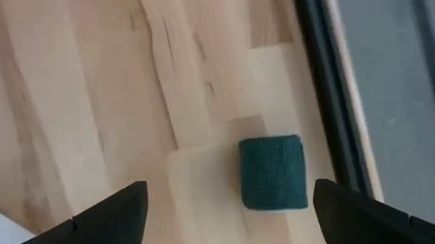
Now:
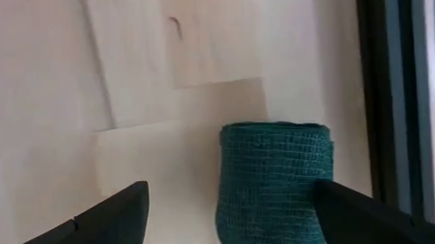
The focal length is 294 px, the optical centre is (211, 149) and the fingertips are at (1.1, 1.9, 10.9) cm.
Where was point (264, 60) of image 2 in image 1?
[262, 104]
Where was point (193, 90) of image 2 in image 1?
[223, 124]
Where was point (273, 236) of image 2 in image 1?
[272, 193]
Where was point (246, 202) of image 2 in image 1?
[255, 177]
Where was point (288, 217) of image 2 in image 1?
[279, 181]
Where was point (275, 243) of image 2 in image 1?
[273, 197]
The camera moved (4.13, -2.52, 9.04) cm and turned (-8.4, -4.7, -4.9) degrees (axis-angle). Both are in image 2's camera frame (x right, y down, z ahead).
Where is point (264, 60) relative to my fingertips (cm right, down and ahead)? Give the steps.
Match in image 1: (262, 104)
Lens distortion: small
Corrected for the turn = (262, 104) rotated by (8.4, 4.7, 4.9) degrees = (295, 63)
Disparity in x = 295 - 264 = 31 px
Pixels from centre = 295 - 211 = 84 px
Depth = (focal length · move right - pixels from centre · move ahead) / disparity = (294 · 4.13 - 84 · 9.04) / 31 = (1214.22 - 759.36) / 31 = 454.86 / 31 = 14.7 cm
Right of the camera = (x - centre x) · depth / focal length = (264 - 211) · 14.7 / 294 = 2.6 cm
Down from the camera = (y - centre y) · depth / focal length = (60 - 149) · 14.7 / 294 = -4.5 cm
Offset = (right, down, depth) - fingertips = (2.6, -4.5, 14.7) - (1.1, 1.9, 10.9) = (1.5, -6.4, 3.8) cm
Between the fingers? no
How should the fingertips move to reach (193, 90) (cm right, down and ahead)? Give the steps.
Match in image 1: (223, 124)
Lens distortion: small
Corrected for the turn = (223, 124) rotated by (8.4, 4.7, 4.9) degrees = (252, 82)
Disparity in x = 252 - 193 = 59 px
Pixels from centre = 252 - 211 = 41 px
Depth = (focal length · move right - pixels from centre · move ahead) / disparity = (294 · 4.13 - 41 · 9.04) / 59 = (1214.22 - 370.64) / 59 = 843.58 / 59 = 14.3 cm
Right of the camera = (x - centre x) · depth / focal length = (193 - 211) · 14.3 / 294 = -0.9 cm
Down from the camera = (y - centre y) · depth / focal length = (90 - 149) · 14.3 / 294 = -2.9 cm
Offset = (right, down, depth) - fingertips = (-0.9, -2.9, 14.3) - (1.1, 1.9, 10.9) = (-2.0, -4.8, 3.4) cm
Between the fingers? no
